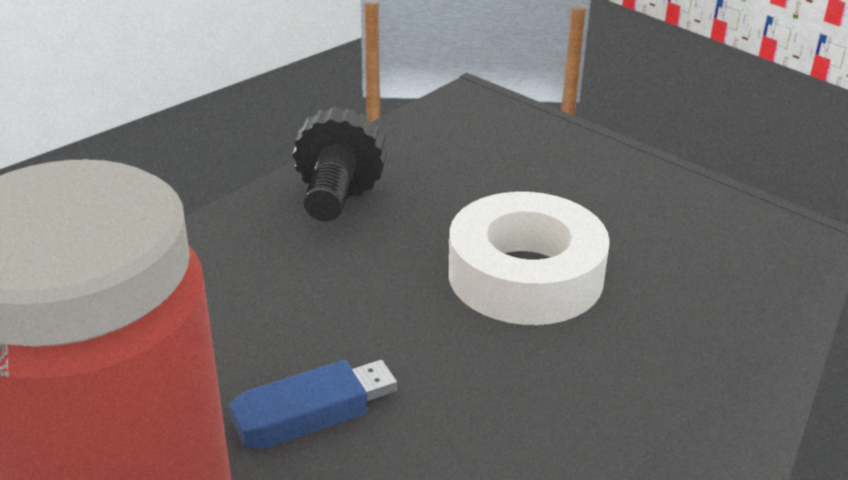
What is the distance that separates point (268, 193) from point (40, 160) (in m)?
2.792

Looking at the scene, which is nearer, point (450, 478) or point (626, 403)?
point (450, 478)

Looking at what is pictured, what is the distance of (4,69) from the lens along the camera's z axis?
2869 mm

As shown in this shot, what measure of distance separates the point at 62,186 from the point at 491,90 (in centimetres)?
31.7

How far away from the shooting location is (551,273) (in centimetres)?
37.4

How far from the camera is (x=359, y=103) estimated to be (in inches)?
131.48

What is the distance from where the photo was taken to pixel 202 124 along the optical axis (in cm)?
321.6

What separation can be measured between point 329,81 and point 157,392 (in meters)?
3.286

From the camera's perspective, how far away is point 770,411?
0.426m

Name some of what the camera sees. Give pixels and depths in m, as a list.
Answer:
- USB stick (308,402): 0.331 m

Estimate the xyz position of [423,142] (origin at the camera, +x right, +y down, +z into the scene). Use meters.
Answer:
(0.000, -0.045, 0.487)

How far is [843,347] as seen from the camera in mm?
2400

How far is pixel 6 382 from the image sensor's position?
221mm

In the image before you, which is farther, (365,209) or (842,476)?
(842,476)

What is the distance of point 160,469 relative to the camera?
24.7 centimetres

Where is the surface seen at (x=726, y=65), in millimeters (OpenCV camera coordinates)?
(1039, -600, 3598)

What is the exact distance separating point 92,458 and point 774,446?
32.1 cm

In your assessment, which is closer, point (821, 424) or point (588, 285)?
point (588, 285)
